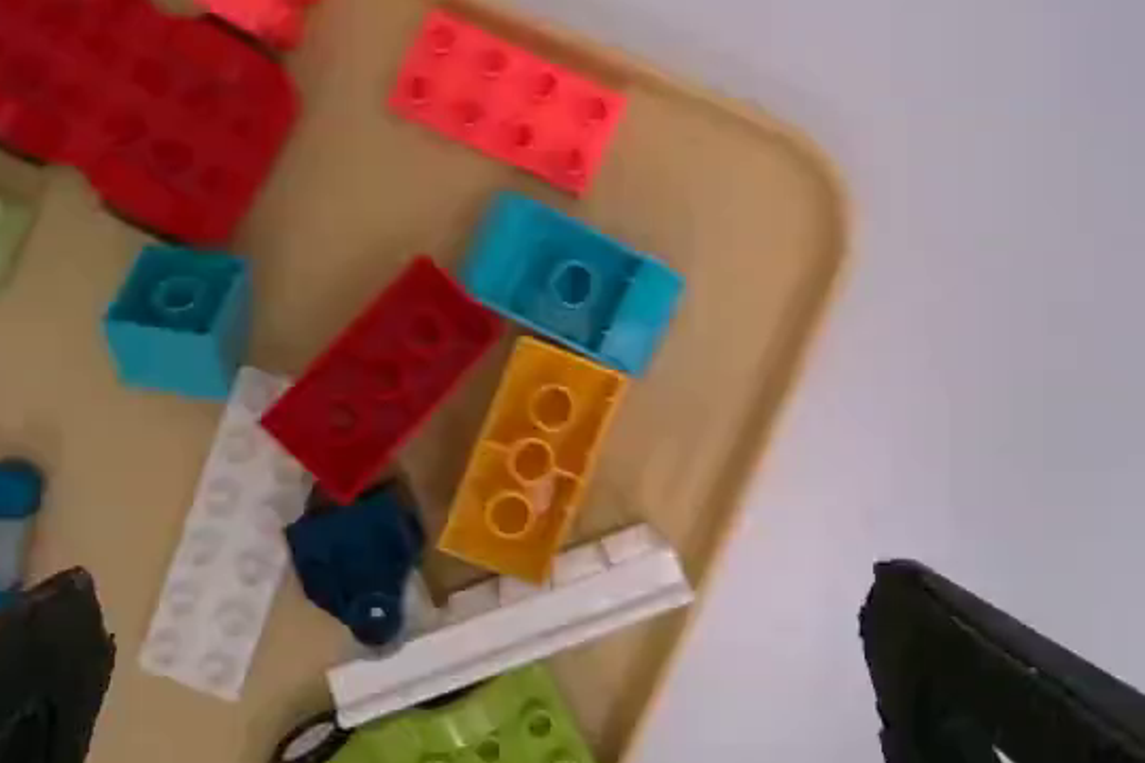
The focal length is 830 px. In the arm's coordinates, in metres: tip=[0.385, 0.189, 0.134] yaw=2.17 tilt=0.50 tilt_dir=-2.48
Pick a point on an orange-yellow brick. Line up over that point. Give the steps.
Orange-yellow brick: pixel (536, 455)
Where the gripper would land: (505, 454)
Offset right in the picture ≈ 0.009 m
Offset up in the picture ≈ -0.001 m
Picture right, in the arm's axes = (cos(yaw), sin(yaw)) = (cos(2.17), sin(2.17)) = (-0.564, 0.826)
Picture up, in the arm's axes = (-sin(yaw), cos(yaw)) = (-0.826, -0.564)
Move = offset right × picture right + offset up × picture up = 0.009 × (-0.564, 0.826) + (-0.001) × (-0.826, -0.564) = (-0.004, 0.008) m
Goal = tip + move = (0.385, 0.189) + (-0.004, 0.008) = (0.381, 0.197) m
Distance to move = √((-0.004)² + 0.008²) = 0.009 m
Lined up already (within 0.02 m)? 0.009 < 0.02, so yes
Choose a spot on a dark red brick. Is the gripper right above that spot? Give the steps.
Dark red brick: pixel (381, 379)
Where the gripper would land: (505, 454)
Offset right in the picture ≈ -0.033 m
Offset up in the picture ≈ 0.021 m
Picture right, in the arm's axes = (cos(yaw), sin(yaw)) = (cos(2.17), sin(2.17)) = (-0.564, 0.826)
Picture up, in the arm's axes = (-sin(yaw), cos(yaw)) = (-0.826, -0.564)
Move = offset right × picture right + offset up × picture up = -0.033 × (-0.564, 0.826) + 0.021 × (-0.826, -0.564) = (0.001, -0.039) m
Goal = tip + move = (0.385, 0.189) + (0.001, -0.039) = (0.386, 0.150) m
Distance to move = √(0.001² + (-0.039)²) = 0.039 m
Lined up (within 0.02 m)? 0.039 ≥ 0.02, so no
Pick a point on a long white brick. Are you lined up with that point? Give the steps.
Long white brick: pixel (226, 543)
Where the gripper would land: (505, 454)
Offset right in the picture ≈ -0.083 m
Offset up in the picture ≈ -0.028 m
Picture right, in the arm's axes = (cos(yaw), sin(yaw)) = (cos(2.17), sin(2.17)) = (-0.564, 0.826)
Picture up, in the arm's axes = (-sin(yaw), cos(yaw)) = (-0.826, -0.564)
Move = offset right × picture right + offset up × picture up = -0.083 × (-0.564, 0.826) + (-0.028) × (-0.826, -0.564) = (0.070, -0.053) m
Goal = tip + move = (0.385, 0.189) + (0.070, -0.053) = (0.455, 0.136) m
Distance to move = √(0.070² + (-0.053)²) = 0.088 m
Lined up (within 0.02 m)? 0.088 ≥ 0.02, so no
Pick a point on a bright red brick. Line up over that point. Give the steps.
Bright red brick: pixel (510, 98)
Where the gripper would land: (505, 454)
Offset right in the picture ≈ 0.002 m
Offset up in the picture ≈ 0.103 m
Picture right, in the arm's axes = (cos(yaw), sin(yaw)) = (cos(2.17), sin(2.17)) = (-0.564, 0.826)
Picture up, in the arm's axes = (-sin(yaw), cos(yaw)) = (-0.826, -0.564)
Move = offset right × picture right + offset up × picture up = 0.002 × (-0.564, 0.826) + 0.103 × (-0.826, -0.564) = (-0.086, -0.056) m
Goal = tip + move = (0.385, 0.189) + (-0.086, -0.056) = (0.299, 0.133) m
Distance to move = √((-0.086)² + (-0.056)²) = 0.103 m
Lined up already (within 0.02 m)? 0.103 ≥ 0.02, so no
